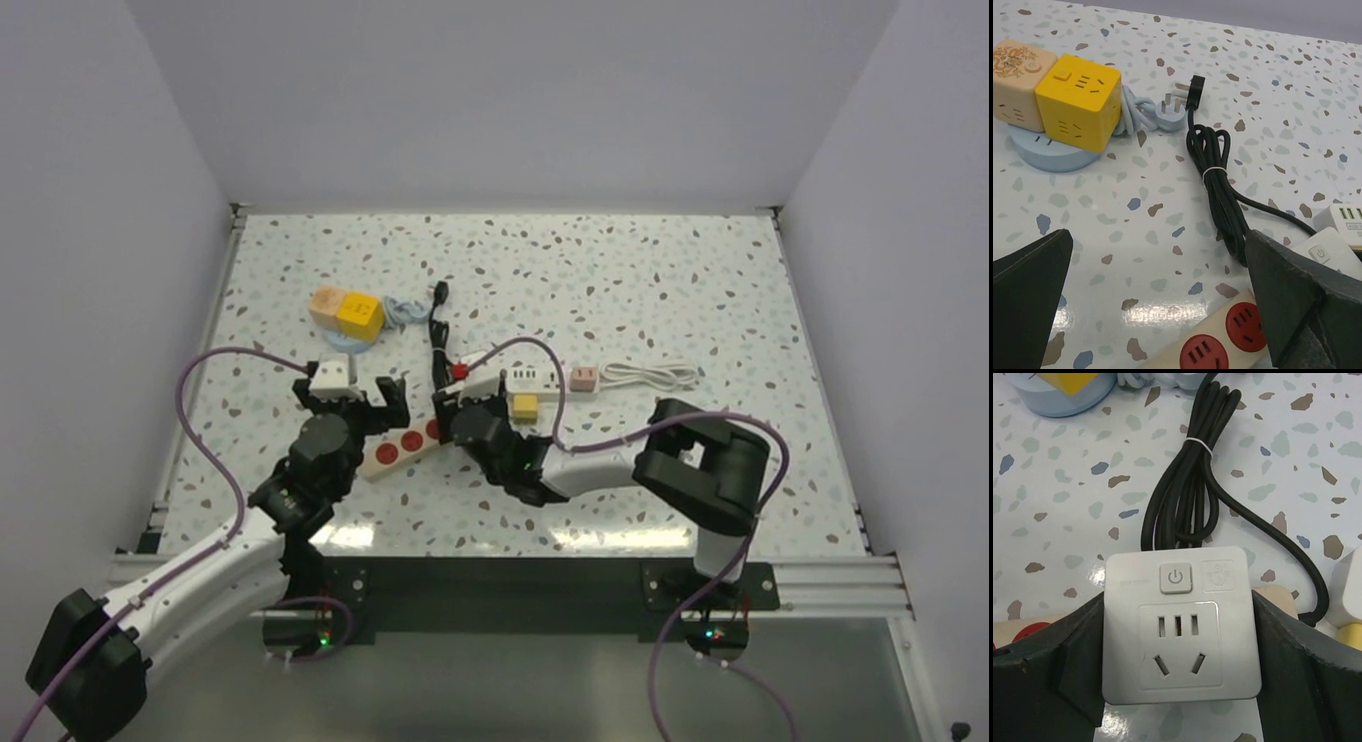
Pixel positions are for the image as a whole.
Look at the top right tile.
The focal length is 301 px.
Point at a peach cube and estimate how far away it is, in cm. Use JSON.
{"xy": [1009, 75], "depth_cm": 25.5}
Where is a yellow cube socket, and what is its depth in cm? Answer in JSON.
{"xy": [1075, 98], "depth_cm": 25.3}
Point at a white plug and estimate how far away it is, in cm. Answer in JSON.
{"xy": [1168, 117], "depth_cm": 35.2}
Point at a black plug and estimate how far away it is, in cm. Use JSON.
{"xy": [1194, 86], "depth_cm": 37.5}
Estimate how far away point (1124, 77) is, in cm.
41.2
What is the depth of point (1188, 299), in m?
0.268
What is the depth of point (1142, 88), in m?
0.407
